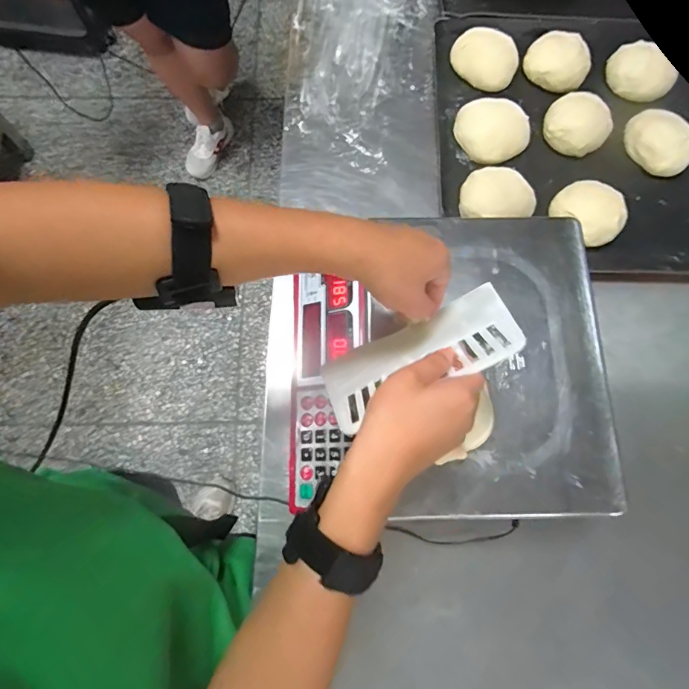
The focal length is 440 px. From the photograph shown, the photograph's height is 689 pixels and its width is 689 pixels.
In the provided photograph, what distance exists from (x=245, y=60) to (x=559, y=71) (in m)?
1.361

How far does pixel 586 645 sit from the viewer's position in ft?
1.459

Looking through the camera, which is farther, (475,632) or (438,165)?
(438,165)

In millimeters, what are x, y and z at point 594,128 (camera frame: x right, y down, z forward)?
(337, -291, 593)

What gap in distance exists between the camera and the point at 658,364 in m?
0.538

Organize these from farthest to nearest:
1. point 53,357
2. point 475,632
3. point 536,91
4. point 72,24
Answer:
point 72,24 → point 53,357 → point 536,91 → point 475,632

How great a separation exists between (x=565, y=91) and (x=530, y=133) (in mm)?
93

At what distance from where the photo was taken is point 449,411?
0.281m

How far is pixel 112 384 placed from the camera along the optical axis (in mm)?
1294

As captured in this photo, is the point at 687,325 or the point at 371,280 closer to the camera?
the point at 371,280

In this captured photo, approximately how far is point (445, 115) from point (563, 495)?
20.27 inches

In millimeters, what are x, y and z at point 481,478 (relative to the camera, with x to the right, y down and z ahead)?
(121, 119, 392)

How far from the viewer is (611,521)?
47.9 centimetres

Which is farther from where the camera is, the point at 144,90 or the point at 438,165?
the point at 144,90

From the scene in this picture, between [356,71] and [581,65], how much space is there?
1.031ft

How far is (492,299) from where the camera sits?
0.374 m

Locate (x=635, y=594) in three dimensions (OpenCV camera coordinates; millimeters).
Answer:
(305, 263, 463)

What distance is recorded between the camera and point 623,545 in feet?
1.553

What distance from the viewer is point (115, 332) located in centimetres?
132.7

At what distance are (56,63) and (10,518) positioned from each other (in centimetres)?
187.1

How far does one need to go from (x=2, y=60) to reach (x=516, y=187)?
190.5 centimetres

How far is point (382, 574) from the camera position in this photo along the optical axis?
18.62 inches

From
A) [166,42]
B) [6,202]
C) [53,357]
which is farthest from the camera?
[53,357]
